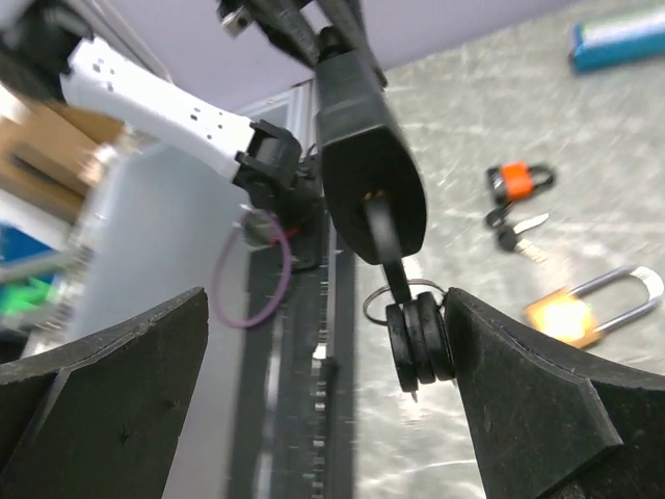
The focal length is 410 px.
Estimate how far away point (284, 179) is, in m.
0.494
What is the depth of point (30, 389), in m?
0.065
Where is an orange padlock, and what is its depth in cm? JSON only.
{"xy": [562, 316], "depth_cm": 38.5}
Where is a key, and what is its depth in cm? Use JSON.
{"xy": [509, 239], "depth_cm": 44.9}
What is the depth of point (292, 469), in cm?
43.1
